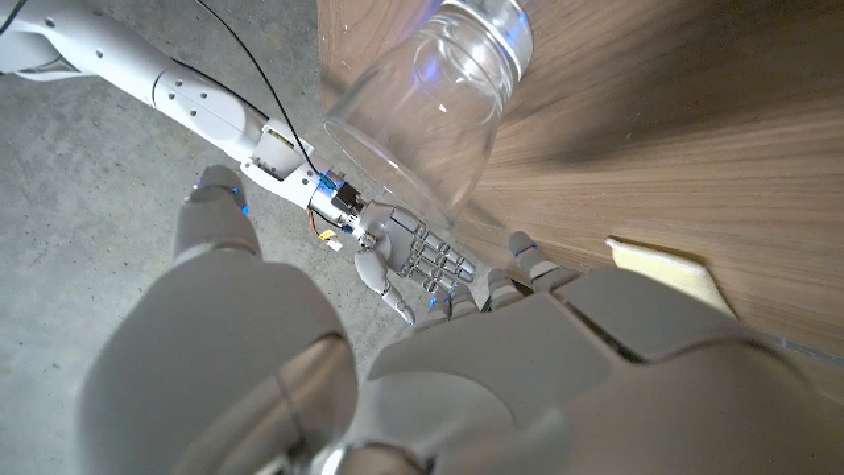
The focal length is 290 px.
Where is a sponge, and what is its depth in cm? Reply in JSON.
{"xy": [666, 269], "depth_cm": 25.5}
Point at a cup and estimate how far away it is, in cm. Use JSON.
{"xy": [429, 98], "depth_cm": 14.5}
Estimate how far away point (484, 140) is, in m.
0.161
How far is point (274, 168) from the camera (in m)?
0.397
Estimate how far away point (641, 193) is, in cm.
21.5
